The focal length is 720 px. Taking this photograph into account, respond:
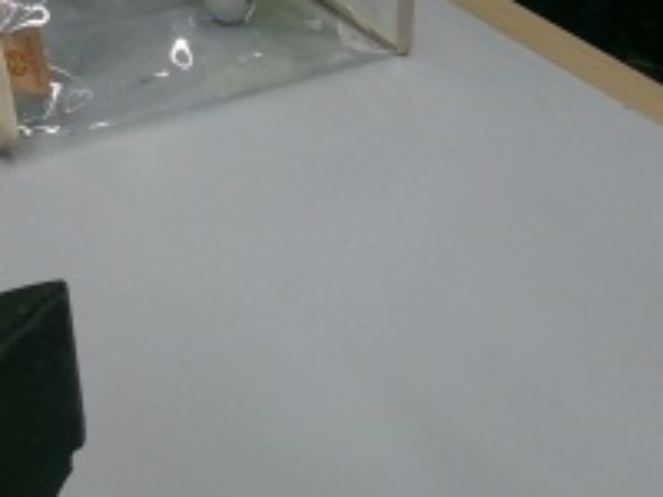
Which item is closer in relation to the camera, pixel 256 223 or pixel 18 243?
pixel 18 243

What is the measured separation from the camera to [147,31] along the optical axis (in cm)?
42.1

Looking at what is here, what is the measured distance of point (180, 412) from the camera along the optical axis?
24.0 cm

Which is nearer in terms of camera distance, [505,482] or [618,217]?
[505,482]

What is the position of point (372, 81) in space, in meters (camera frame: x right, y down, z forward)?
(0.025, -0.097, 0.420)

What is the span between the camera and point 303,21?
0.463m

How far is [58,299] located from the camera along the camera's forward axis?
81mm

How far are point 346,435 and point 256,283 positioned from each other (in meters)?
0.076

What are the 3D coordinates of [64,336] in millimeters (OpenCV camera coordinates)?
(-30, 10, 82)

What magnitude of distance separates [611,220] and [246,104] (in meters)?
0.196

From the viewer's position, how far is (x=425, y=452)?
0.788 ft

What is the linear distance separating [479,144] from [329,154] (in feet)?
0.278

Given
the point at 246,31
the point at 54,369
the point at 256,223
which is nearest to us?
the point at 54,369

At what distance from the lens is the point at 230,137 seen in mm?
360

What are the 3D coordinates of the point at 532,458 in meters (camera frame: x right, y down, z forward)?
(0.069, 0.072, 0.243)

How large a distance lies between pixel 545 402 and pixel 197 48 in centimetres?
27.8

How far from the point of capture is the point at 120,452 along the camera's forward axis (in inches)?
8.92

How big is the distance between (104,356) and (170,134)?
0.452 ft

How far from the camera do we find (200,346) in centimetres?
26.1

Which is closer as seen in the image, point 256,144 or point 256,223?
point 256,223

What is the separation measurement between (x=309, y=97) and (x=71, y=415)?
330mm

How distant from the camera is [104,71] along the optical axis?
0.382 meters

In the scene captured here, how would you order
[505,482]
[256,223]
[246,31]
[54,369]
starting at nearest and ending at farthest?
[54,369]
[505,482]
[256,223]
[246,31]
